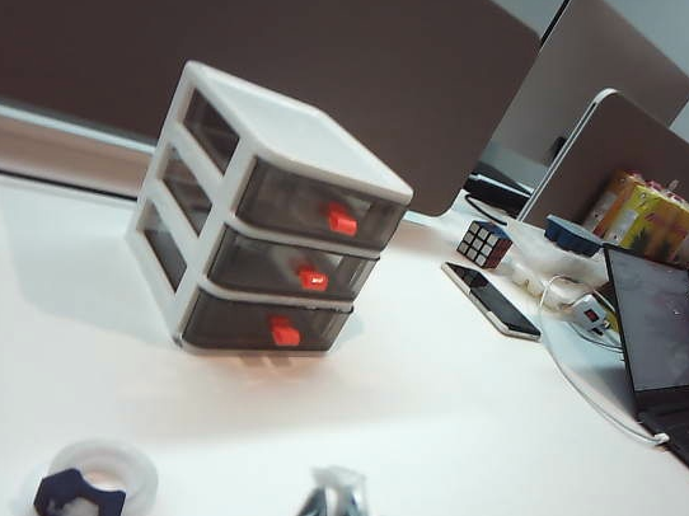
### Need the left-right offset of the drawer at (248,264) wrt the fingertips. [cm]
left 8.9 cm

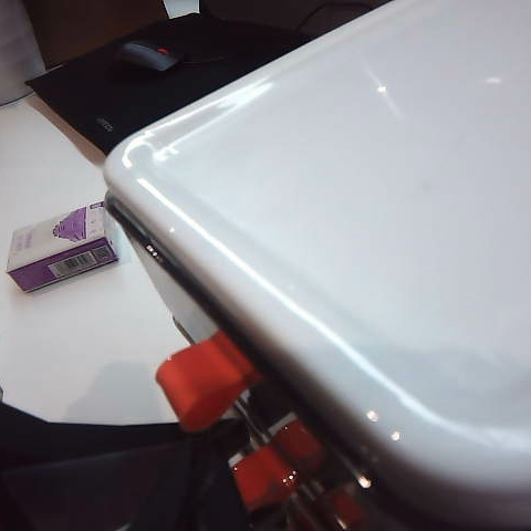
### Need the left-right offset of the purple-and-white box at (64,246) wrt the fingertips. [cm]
left 13.2 cm

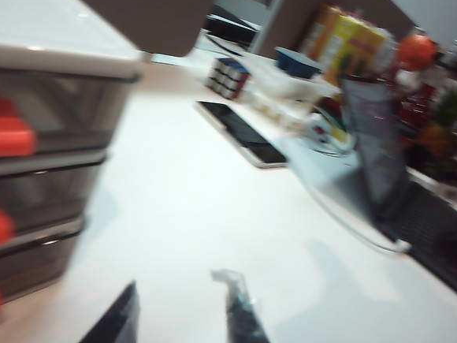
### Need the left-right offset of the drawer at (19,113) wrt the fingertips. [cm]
left 7.2 cm

